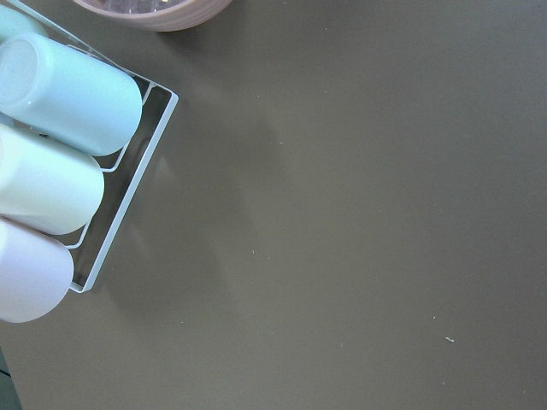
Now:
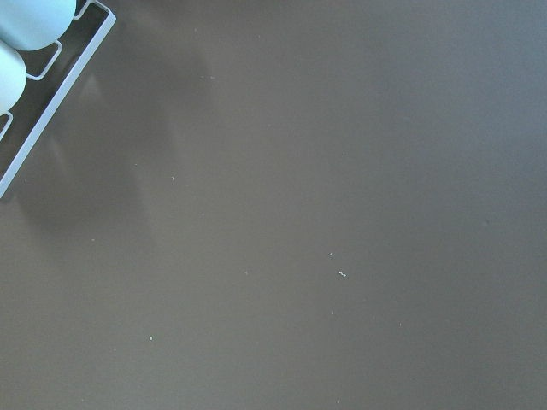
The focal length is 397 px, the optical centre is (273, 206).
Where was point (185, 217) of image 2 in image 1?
[269, 291]
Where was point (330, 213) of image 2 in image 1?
[427, 272]
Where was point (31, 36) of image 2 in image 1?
[104, 144]
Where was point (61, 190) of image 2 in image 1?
[146, 275]
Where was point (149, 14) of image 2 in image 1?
[211, 87]
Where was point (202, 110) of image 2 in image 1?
[275, 178]
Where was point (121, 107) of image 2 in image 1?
[194, 185]
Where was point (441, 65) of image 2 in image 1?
[538, 91]
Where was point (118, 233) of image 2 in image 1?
[205, 313]
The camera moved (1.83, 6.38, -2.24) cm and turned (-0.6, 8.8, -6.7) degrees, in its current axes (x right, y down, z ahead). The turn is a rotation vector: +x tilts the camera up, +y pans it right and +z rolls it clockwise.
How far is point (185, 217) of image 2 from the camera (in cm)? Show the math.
Same point in image 1: (269, 291)
Lens distortion: small
Without the rotation = (269, 291) rotated by (0.6, -8.8, 6.7) degrees = (198, 283)
Disparity in y = 283 - 217 = 66 px
Pixels from centre = 283 - 206 = 77 px
Depth = (focal length · move down - pixels from centre · move ahead) / disparity = (397 · 6.38 - 77 · (-2.24)) / 66 = (2532.86 - (-172.48)) / 66 = 2705.34 / 66 = 41.0 cm
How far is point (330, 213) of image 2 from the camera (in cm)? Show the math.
Same point in image 1: (427, 272)
Lens distortion: small
Without the rotation = (427, 272) rotated by (0.6, -8.8, 6.7) degrees = (352, 278)
Disparity in y = 278 - 213 = 65 px
Pixels from centre = 278 - 206 = 72 px
Depth = (focal length · move down - pixels from centre · move ahead) / disparity = (397 · 6.38 - 72 · (-2.24)) / 65 = (2532.86 - (-161.28)) / 65 = 2694.14 / 65 = 41.4 cm
